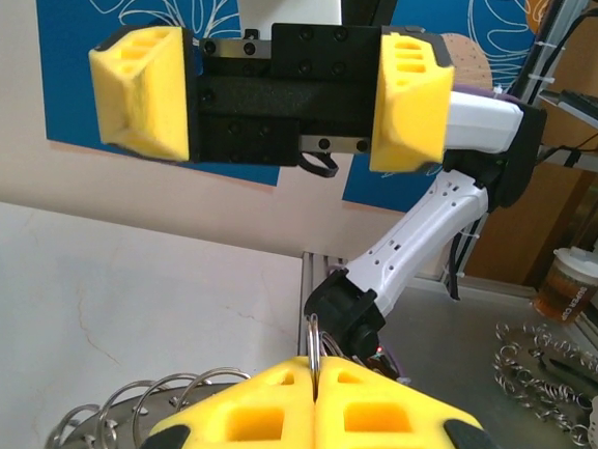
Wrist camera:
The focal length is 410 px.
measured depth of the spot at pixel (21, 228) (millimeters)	702
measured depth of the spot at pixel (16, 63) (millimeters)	683
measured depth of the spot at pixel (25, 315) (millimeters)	535
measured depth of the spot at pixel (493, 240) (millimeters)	1020
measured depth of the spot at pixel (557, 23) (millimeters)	595
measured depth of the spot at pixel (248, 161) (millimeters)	211
